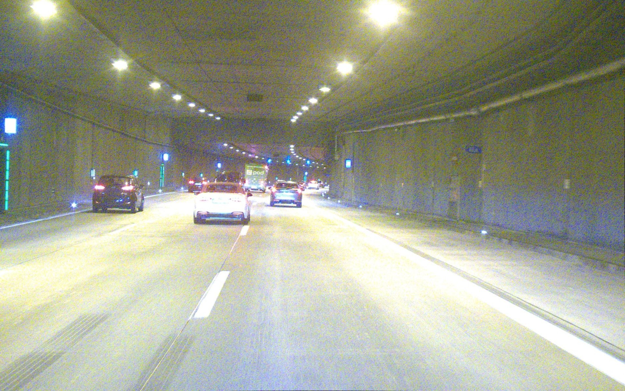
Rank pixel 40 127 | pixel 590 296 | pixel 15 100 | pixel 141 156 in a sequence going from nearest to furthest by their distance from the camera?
pixel 590 296, pixel 15 100, pixel 40 127, pixel 141 156

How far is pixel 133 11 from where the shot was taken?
23.3m

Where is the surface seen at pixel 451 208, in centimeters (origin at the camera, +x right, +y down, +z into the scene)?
(541, 66, 4293)

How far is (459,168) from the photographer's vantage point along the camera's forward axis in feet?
135

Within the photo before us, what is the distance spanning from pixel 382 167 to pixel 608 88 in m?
48.4

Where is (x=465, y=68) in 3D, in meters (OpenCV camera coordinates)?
(4.58, -3.60, 32.80)

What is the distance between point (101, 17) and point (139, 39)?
3.83 m

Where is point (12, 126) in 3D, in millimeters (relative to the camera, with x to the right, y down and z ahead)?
(-10451, -2260, 39176)

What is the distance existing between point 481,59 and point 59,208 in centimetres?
2087

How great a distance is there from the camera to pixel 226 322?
12.1 meters

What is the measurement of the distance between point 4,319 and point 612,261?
1185 centimetres

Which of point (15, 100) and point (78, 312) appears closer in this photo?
point (78, 312)

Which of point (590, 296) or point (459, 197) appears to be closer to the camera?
point (590, 296)

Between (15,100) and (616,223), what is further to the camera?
(15,100)

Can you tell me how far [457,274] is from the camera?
18770mm

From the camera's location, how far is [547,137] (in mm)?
27982

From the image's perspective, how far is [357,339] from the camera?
10.9 m

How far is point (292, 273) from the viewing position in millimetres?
18466

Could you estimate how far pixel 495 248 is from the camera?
25.9 m

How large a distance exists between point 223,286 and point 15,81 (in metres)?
25.5

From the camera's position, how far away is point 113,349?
400 inches

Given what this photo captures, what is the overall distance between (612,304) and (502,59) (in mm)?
15728

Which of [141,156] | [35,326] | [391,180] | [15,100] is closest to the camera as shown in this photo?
[35,326]
